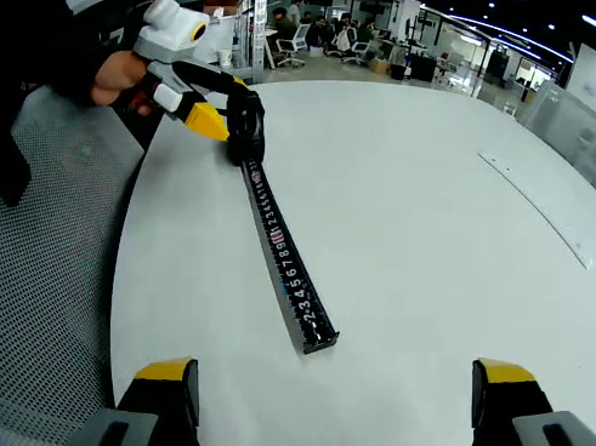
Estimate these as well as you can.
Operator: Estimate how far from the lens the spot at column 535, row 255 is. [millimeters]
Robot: approx. 222 mm
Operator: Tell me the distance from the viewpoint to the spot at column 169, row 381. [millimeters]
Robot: approx. 71 mm
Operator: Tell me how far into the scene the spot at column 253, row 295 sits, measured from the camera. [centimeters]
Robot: approx. 19.7 cm
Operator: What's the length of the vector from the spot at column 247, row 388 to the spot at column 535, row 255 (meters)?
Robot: approx. 0.355 m
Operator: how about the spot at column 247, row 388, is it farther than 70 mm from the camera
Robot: yes
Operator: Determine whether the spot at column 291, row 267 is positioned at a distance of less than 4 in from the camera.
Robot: no
